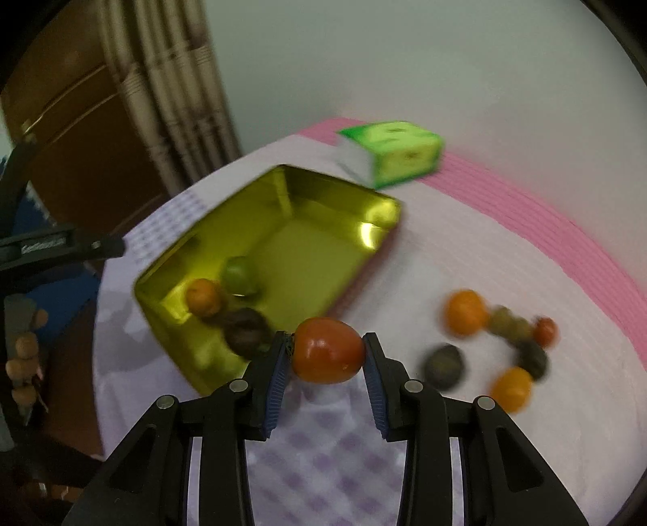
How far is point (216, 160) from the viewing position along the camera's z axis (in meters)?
1.00

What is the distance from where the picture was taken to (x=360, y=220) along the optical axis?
0.28 m

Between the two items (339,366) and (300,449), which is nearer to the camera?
(339,366)

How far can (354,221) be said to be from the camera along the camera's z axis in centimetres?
28.3

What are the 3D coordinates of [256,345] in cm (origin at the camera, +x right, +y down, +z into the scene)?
(-5.4, 5.6, 18.6)

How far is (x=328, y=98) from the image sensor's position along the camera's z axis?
0.52 metres

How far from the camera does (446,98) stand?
323 millimetres

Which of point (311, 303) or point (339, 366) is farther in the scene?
point (311, 303)

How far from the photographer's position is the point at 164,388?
0.595 ft

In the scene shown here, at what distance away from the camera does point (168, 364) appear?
196mm

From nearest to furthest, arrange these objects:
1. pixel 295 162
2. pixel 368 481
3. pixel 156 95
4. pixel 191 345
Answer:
pixel 368 481, pixel 191 345, pixel 295 162, pixel 156 95

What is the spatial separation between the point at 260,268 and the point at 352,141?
0.21 metres

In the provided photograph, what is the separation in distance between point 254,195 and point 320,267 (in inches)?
4.99

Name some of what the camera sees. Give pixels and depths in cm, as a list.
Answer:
- green fruit (239, 275): 21.5 cm
- red tomato (326, 350): 10.3 cm
- gold tin (307, 251): 26.3 cm
- checked tablecloth (324, 465): 14.2 cm
- dark fruit (247, 331): 18.5 cm

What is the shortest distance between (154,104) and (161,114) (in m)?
0.06

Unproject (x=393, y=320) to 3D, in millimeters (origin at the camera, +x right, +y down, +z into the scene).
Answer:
(60, 40, 209)

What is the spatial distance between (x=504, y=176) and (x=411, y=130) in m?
0.20

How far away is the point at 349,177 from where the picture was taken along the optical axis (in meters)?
0.35
